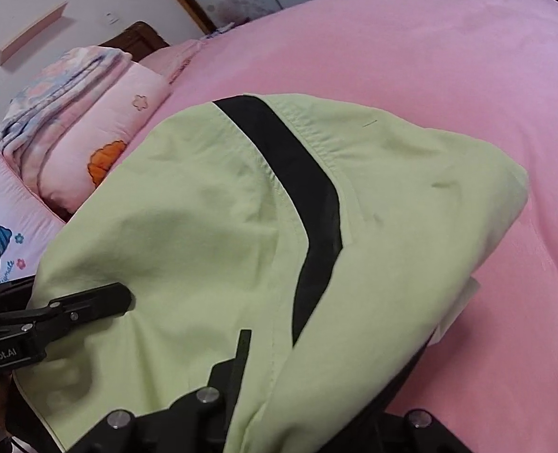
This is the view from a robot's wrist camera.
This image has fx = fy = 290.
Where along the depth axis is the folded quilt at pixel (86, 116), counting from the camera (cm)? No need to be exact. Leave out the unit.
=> 73
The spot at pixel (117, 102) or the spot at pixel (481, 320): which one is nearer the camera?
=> spot at pixel (481, 320)
